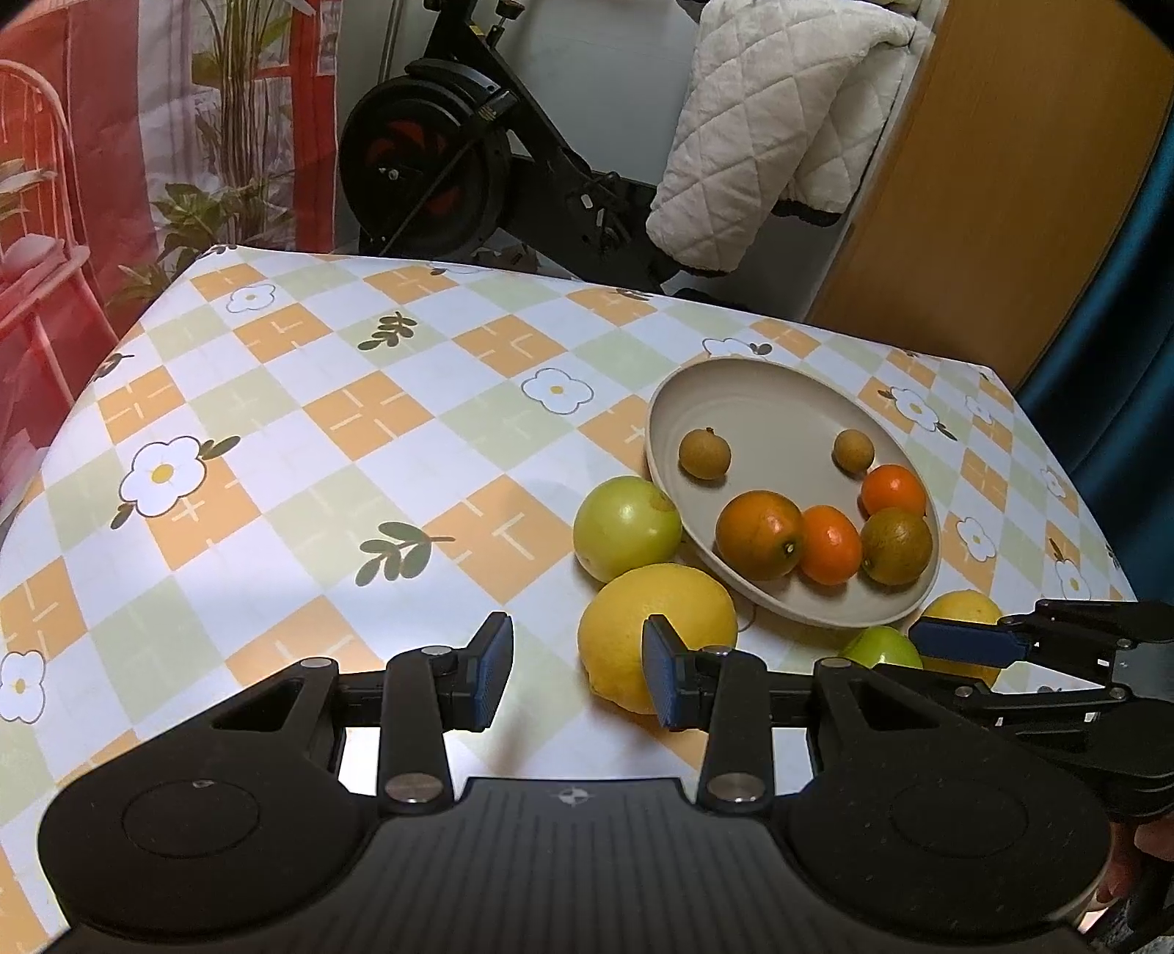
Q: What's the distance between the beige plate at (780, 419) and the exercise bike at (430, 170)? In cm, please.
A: The distance is about 103.2cm.
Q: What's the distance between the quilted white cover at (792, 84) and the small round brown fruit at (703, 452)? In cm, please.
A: The distance is about 62.4cm.
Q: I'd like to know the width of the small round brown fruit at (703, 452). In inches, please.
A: My estimate is 1.1in.
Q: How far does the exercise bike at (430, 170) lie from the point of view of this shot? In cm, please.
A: The camera is 100.6cm from the exercise bike at (430, 170).
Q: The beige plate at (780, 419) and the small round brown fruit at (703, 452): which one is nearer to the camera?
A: The small round brown fruit, by the look of it.
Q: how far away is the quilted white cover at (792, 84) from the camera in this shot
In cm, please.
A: 53.6cm.
